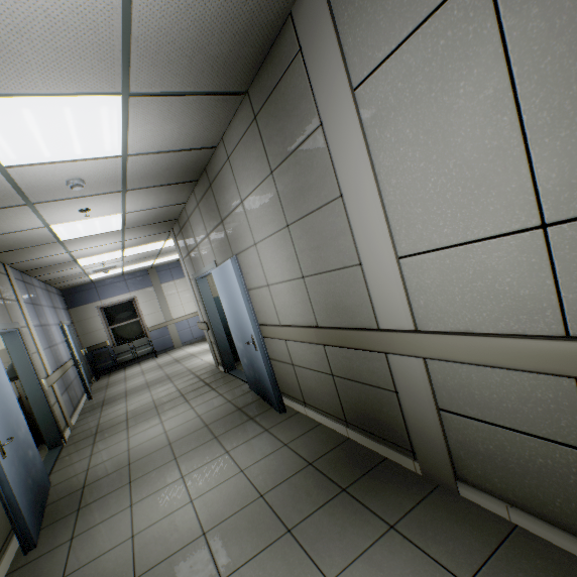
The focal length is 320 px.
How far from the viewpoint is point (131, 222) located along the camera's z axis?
5.69 metres

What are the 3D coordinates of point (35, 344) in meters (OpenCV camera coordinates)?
(-4.62, 1.04, 5.91)

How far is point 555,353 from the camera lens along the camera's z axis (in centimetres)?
133

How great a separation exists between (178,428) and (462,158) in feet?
15.5

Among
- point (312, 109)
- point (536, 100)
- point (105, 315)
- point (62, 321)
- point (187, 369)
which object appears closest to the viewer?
point (536, 100)

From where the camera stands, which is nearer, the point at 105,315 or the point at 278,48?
the point at 278,48

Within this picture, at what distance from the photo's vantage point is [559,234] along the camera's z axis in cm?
125

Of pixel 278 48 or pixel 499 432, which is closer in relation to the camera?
pixel 499 432

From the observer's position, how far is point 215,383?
20.6 feet

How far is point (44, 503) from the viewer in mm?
3451

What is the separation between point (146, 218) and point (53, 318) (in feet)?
16.1

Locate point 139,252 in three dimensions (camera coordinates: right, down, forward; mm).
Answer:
(-3977, -935, 8720)

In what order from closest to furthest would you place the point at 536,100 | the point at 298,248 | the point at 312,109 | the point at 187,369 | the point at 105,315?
the point at 536,100 → the point at 312,109 → the point at 298,248 → the point at 187,369 → the point at 105,315

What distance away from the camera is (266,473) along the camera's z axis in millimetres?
2904

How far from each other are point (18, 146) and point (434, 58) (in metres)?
3.04

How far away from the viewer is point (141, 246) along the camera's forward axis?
8015 mm

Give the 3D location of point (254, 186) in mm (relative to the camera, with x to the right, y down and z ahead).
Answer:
(-338, -1017, 3285)

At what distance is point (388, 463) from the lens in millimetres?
2547

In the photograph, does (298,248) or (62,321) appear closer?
(298,248)

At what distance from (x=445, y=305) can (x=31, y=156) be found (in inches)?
137

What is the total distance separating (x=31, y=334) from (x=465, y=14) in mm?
7322

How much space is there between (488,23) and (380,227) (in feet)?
3.21

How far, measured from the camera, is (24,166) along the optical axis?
117 inches
